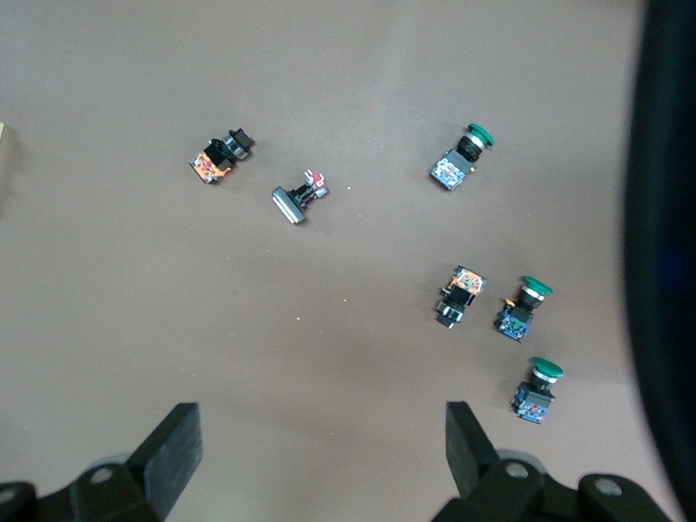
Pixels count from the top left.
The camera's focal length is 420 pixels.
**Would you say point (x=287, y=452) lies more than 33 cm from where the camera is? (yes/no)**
Yes.

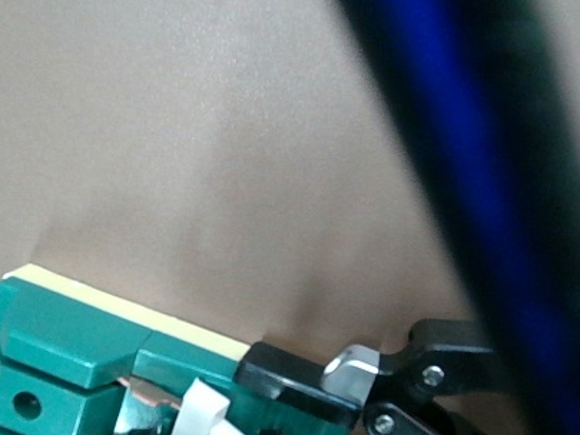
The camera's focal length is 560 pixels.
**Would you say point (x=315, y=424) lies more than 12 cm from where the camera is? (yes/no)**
Yes.

